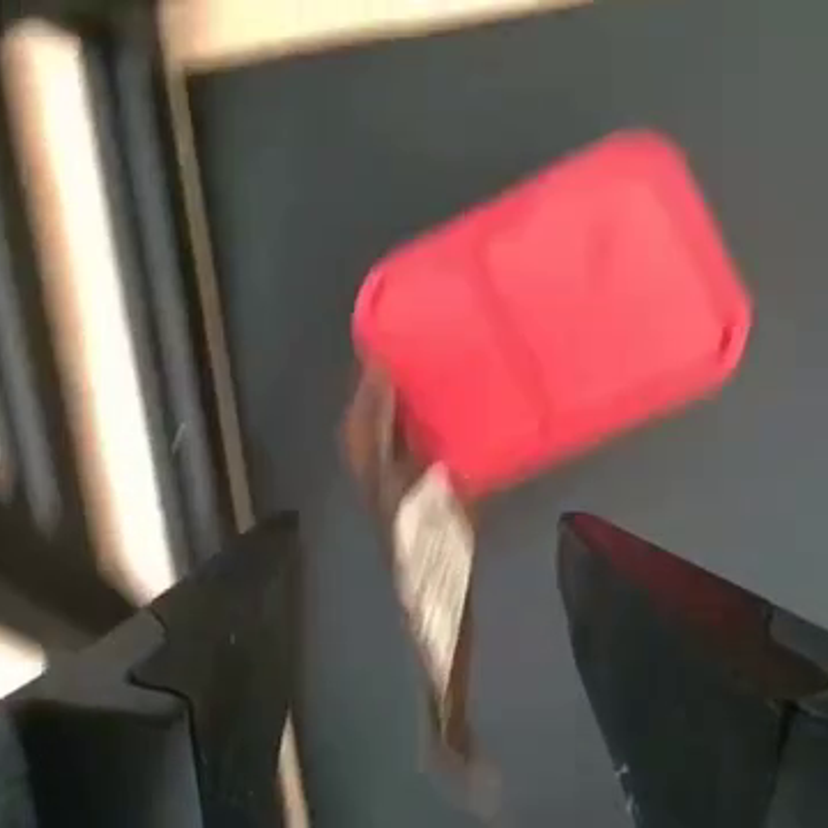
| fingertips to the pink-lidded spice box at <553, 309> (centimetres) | 5.5 |
